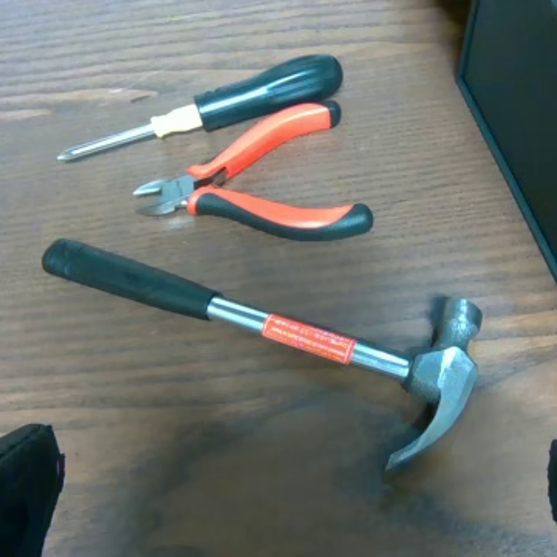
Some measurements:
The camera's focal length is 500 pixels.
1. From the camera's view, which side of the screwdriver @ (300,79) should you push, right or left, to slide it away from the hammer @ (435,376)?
right
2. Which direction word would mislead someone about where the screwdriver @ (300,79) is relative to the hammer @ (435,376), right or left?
right
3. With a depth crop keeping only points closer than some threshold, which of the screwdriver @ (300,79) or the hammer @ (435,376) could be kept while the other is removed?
the hammer
